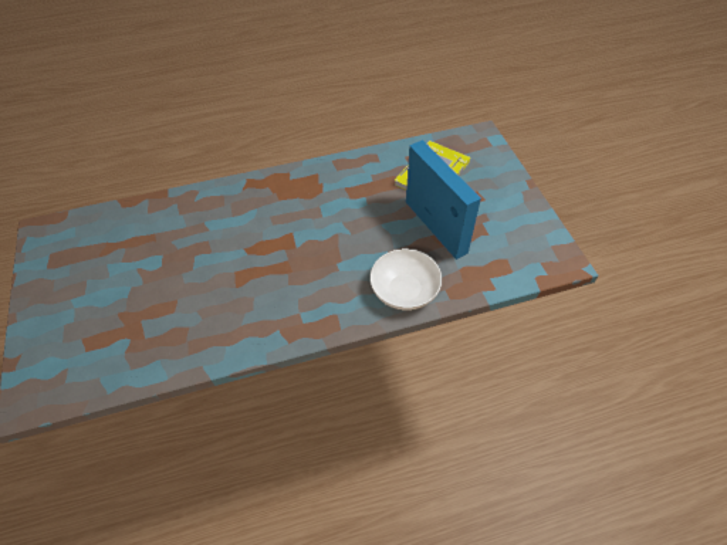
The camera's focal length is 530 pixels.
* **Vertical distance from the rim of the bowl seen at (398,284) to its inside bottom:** 0.04m
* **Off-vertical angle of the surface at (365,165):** 90°
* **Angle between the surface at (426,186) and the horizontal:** 90°
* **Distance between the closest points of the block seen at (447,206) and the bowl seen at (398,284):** 0.06m
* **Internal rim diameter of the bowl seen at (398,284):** 0.14m
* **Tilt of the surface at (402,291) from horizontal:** 1°
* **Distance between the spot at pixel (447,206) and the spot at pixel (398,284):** 0.19m
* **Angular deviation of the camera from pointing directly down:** 36°
